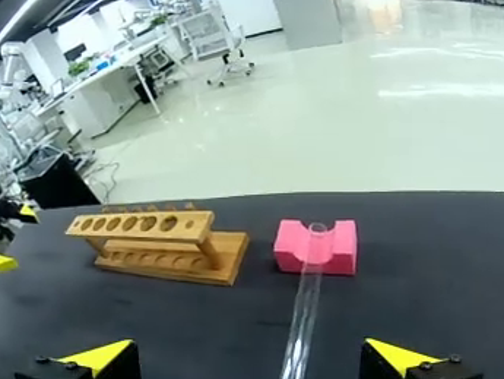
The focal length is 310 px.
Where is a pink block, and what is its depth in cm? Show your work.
Position in the image: (332, 250)
Edge pixels: (273, 247), (355, 247)
Size in pixels = 355 - 273 = 82 px
Actual size ≈ 8.0 cm
Depth = focal length · actual size / size in pixels = 310 · 8.0 / 82 = 30.2 cm
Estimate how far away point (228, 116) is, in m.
2.50
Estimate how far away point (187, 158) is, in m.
2.22
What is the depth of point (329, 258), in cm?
29.8
